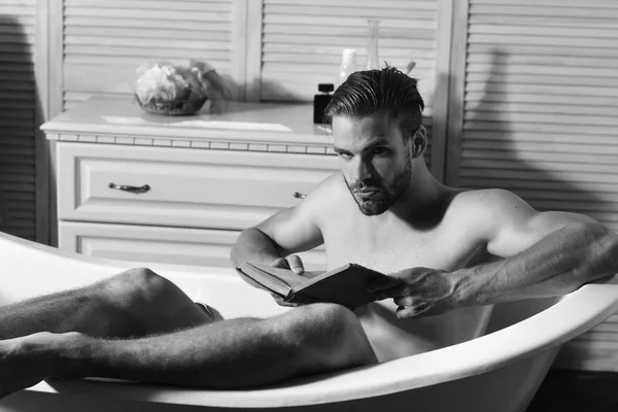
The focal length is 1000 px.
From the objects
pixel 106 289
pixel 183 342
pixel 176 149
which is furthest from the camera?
pixel 176 149

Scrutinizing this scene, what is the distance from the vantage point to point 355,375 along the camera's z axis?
1572 millimetres

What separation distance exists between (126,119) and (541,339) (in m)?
1.61

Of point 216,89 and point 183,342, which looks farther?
point 216,89

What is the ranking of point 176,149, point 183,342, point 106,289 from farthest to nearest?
1. point 176,149
2. point 106,289
3. point 183,342

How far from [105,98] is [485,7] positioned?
4.04 feet

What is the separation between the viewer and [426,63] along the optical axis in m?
3.09

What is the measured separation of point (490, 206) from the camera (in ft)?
6.35

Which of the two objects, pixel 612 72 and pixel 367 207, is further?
pixel 612 72

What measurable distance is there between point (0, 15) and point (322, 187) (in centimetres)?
152

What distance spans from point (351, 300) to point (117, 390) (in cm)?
49

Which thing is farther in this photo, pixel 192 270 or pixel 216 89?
pixel 216 89

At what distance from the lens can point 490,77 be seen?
306 centimetres

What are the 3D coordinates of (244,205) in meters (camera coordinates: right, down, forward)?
(-0.18, 0.00, 2.86)

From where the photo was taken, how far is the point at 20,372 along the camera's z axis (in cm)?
148

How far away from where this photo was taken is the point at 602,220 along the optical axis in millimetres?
3111

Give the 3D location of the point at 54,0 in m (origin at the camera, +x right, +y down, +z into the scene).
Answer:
(-0.81, -0.65, 3.16)

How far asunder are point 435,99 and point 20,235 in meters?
1.45

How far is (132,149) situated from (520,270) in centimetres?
138

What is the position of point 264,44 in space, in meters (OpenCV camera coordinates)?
(-0.14, -0.51, 3.14)

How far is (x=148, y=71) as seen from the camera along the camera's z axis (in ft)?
9.70

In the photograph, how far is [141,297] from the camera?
1.96 m

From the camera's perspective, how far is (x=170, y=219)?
2.88 meters
